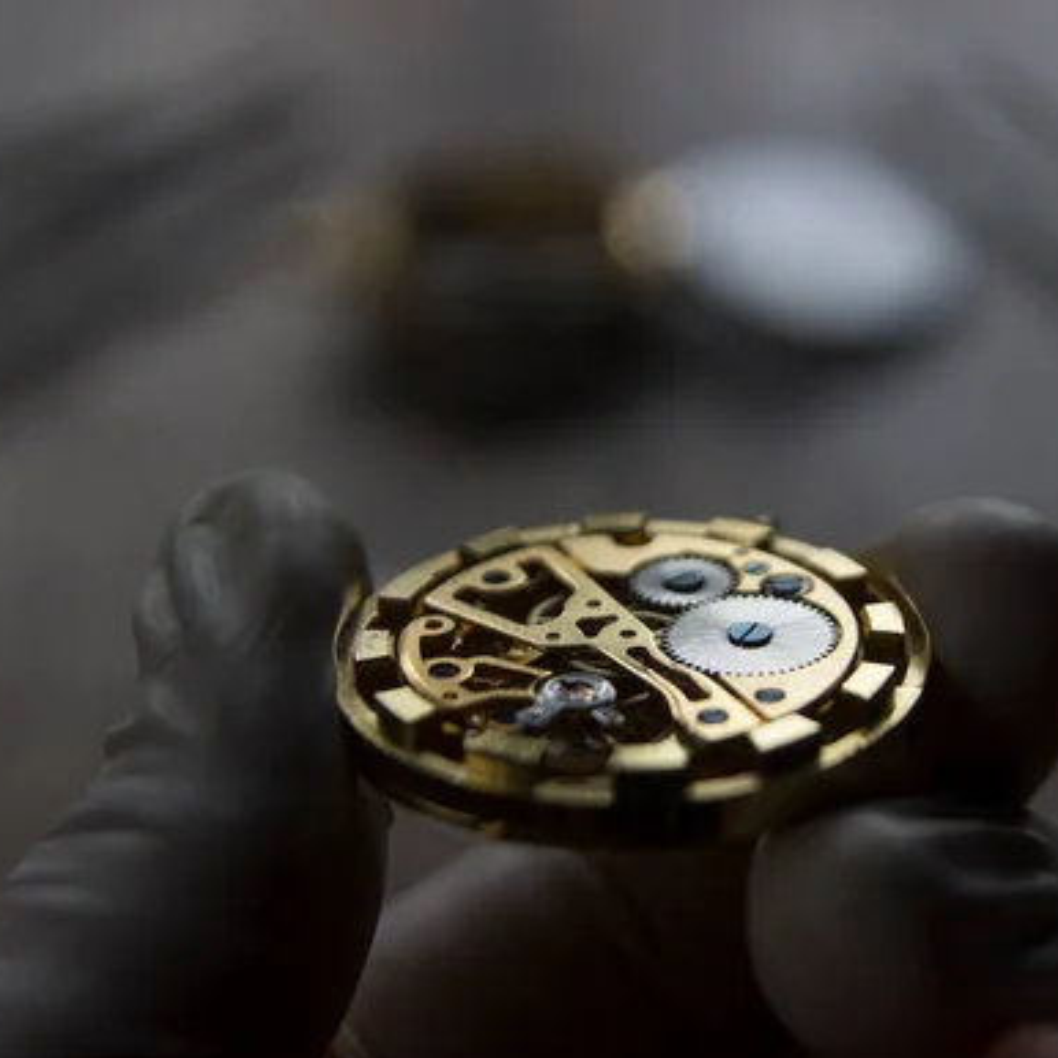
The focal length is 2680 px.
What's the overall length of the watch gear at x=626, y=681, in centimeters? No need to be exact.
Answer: About 3 cm, I think.
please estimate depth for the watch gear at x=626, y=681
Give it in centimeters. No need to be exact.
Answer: Roughly 15 cm.
